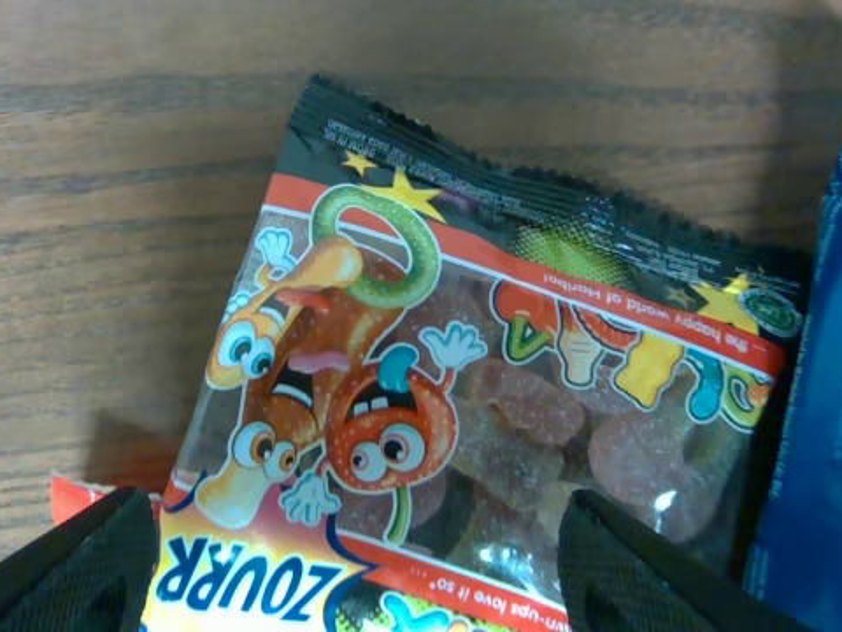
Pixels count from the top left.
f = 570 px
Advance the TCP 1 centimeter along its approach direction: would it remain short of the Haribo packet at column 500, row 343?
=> Yes
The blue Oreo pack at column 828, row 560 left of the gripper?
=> No
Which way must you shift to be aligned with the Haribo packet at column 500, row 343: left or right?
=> Right, that's it.
